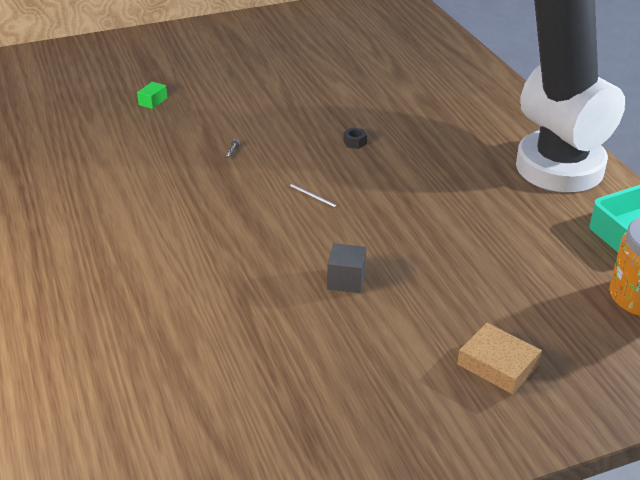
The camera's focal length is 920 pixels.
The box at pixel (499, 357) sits 1.0 m from the camera.
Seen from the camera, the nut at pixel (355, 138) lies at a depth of 1.4 m.
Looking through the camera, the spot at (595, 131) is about 1.3 m away.
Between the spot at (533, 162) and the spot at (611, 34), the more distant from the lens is the spot at (611, 34).
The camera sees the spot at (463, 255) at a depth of 1.2 m.
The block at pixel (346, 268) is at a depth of 1.1 m.
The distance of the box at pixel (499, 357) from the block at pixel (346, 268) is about 0.2 m.
